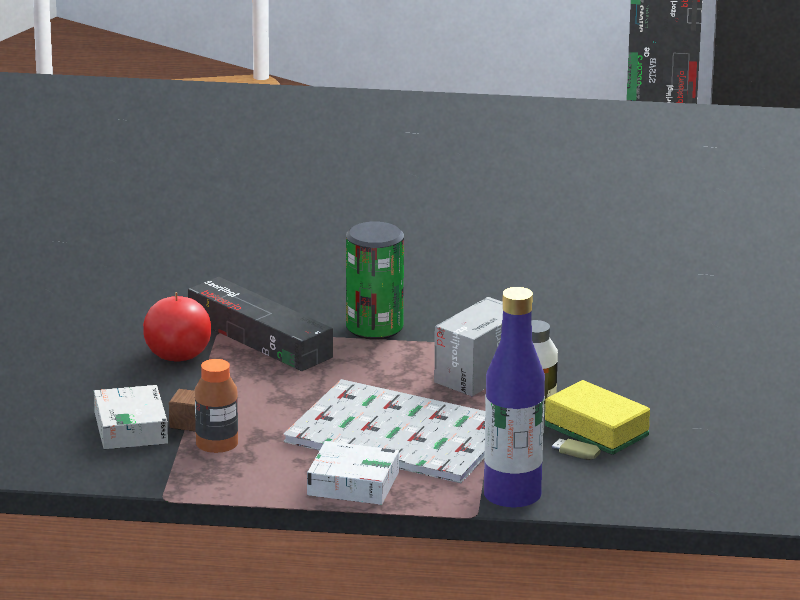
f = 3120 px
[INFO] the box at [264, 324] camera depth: 3.52 m
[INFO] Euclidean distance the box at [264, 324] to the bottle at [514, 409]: 0.44 m
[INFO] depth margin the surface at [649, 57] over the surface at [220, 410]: 1.98 m
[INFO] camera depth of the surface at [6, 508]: 3.26 m
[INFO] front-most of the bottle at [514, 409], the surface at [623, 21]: the bottle at [514, 409]
